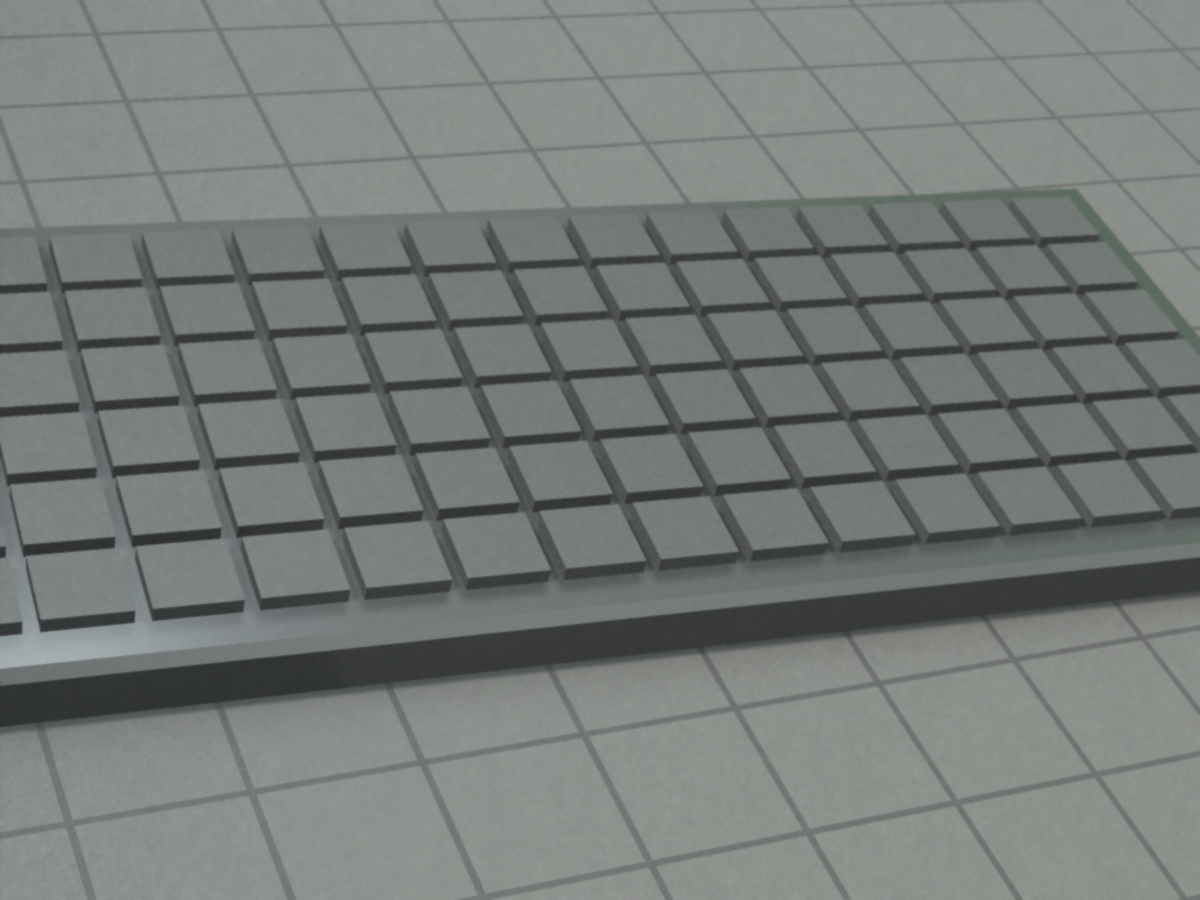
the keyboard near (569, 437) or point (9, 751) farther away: the keyboard near (569, 437)
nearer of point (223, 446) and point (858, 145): point (223, 446)
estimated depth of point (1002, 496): 470 millimetres
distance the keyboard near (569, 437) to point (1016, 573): 92 millimetres
